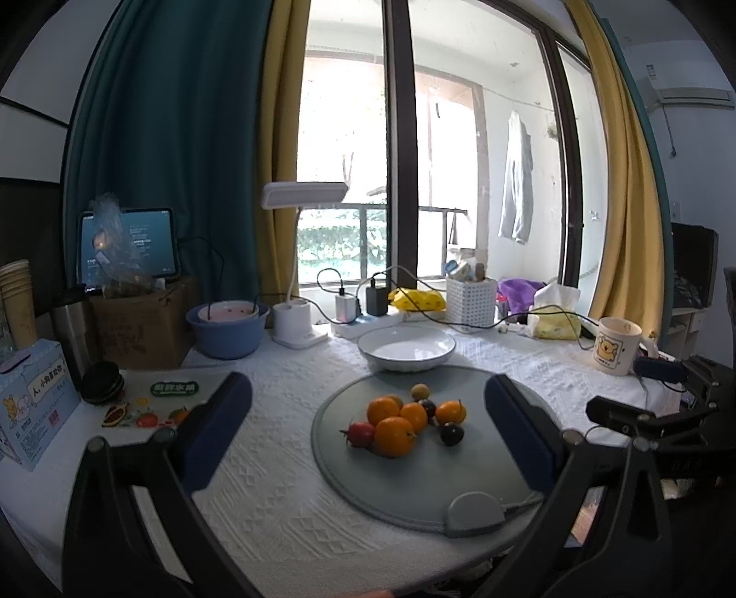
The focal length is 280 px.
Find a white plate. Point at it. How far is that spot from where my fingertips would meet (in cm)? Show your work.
Where the fingertips would meet: pixel (365, 371), depth ≈ 13.1 cm
White plate: pixel (402, 347), depth ≈ 53.3 cm
Forward = object depth - fingertip depth = 53.3 - 13.1 = 40.2 cm
Right of the fingertips ≈ 7.0 cm
Down from the fingertips ≈ 6.1 cm
Straight-line distance = sqrt(forward^2 + right^2 + down^2) = sqrt(40.2^2 + 7.0^2 + 6.1^2) = 41.3 cm
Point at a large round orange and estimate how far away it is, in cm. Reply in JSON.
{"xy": [394, 437], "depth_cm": 25.6}
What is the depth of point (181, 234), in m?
0.548
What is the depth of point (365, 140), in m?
0.804
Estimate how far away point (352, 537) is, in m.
0.170
